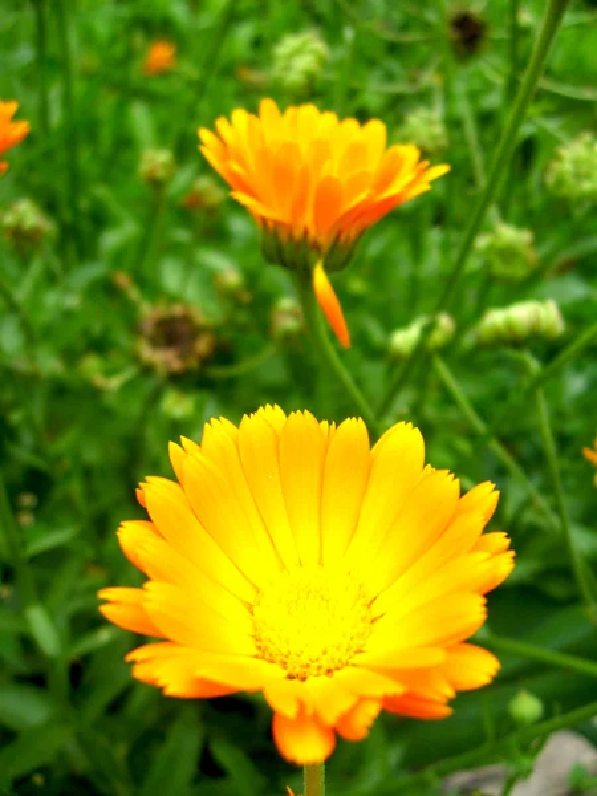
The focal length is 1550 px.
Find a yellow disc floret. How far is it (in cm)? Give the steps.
Position in the image: (312, 621)
Opposite edges: (255, 640), (368, 601)
Size in the image = √((368 - 255)² + (640 - 601)²) = 120 px
Real size ≈ 1.8 cm
Distance from the camera = focal length × real size / size in the image = 1550 × 1.8 / 120 = 23.2 cm
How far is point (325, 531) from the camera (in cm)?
23.5
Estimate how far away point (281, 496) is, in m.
0.229
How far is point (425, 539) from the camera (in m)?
0.214
